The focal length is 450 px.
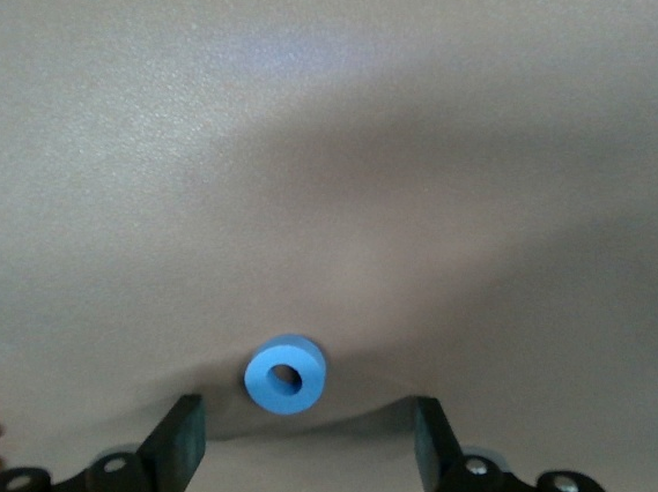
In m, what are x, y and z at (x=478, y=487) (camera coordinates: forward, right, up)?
(0.100, 0.034, -0.056)

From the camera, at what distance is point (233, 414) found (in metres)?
0.153

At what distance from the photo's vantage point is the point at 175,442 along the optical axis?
0.127 m

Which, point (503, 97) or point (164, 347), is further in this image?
point (164, 347)

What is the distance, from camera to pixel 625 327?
0.455ft

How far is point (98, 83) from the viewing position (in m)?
0.129

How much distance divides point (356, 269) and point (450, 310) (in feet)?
0.107

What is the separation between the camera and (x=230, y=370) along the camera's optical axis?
0.149 m

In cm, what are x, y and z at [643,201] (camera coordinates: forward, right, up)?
(12.9, 9.3, 1.3)

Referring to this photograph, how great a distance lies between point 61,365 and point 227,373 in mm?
56

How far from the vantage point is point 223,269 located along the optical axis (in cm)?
14.1

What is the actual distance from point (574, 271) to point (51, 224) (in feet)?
0.532

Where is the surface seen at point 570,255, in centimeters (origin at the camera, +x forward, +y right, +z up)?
(13.4, 7.4, -0.3)

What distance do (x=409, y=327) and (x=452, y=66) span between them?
0.258ft

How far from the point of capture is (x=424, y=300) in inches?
5.51

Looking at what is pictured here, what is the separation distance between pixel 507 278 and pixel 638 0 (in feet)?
0.273

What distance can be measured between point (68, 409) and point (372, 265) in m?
0.117

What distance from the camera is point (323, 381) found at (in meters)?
0.138

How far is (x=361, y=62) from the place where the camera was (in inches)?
4.90

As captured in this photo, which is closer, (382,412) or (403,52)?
(403,52)

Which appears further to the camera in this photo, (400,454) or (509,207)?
(400,454)
